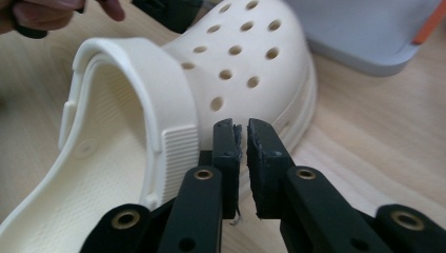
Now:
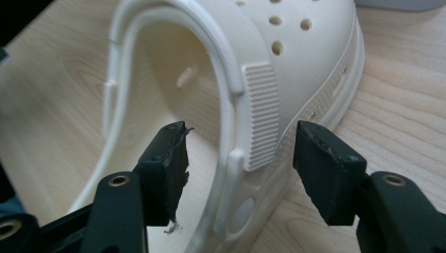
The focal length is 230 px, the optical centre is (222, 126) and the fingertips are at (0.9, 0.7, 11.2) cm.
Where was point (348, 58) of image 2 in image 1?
[291, 114]
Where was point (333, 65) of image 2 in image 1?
[271, 122]
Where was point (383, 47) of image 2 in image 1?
[335, 102]
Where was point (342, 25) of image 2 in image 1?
[287, 86]
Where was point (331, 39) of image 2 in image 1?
[275, 97]
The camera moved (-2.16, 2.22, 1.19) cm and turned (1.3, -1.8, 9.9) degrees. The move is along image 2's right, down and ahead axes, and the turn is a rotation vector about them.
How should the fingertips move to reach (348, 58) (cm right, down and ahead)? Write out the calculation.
Match in image 1: (291, 114)
Lens distortion: small
With the camera's turn undone = (291, 114) rotated by (-1.3, 1.8, -9.9) degrees = (296, 107)
Shift in x = 296 - 348 = -52 px
Pixels from centre = 296 - 222 = 74 px
Depth = (focal length × move right - pixels from centre × move ahead) / shift = (230 × (-2.16) - 74 × 1.19) / (-52) = (-496.8 - 88.06) / (-52) = -584.86 / (-52) = 11.2 cm
Right of the camera = (x - centre x) × depth / focal length = (348 - 222) × 11.2 / 230 = 6.1 cm
Down from the camera = (y - centre y) × depth / focal length = (58 - 126) × 11.2 / 230 = -3.3 cm
From the fingertips = (right, down, depth) - fingertips = (6.1, -3.3, 11.2) - (0.9, 0.7, 11.2) = (5.2, -4.0, 0.0) cm
Between the fingers? no
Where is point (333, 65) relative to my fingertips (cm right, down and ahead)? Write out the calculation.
Match in image 1: (271, 122)
Lens distortion: small
With the camera's turn undone = (271, 122) rotated by (-1.3, 1.8, -9.9) degrees = (278, 118)
Shift in x = 278 - 333 = -55 px
Pixels from centre = 278 - 222 = 56 px
Depth = (focal length × move right - pixels from centre × move ahead) / shift = (230 × (-2.16) - 56 × 1.19) / (-55) = (-496.8 - 66.64) / (-55) = -563.44 / (-55) = 10.2 cm
Right of the camera = (x - centre x) × depth / focal length = (333 - 222) × 10.2 / 230 = 4.9 cm
Down from the camera = (y - centre y) × depth / focal length = (65 - 126) × 10.2 / 230 = -2.7 cm
From the fingertips = (right, down, depth) - fingertips = (4.9, -2.7, 10.2) - (0.9, 0.7, 11.2) = (4.0, -3.4, -1.0) cm
Between the fingers? no
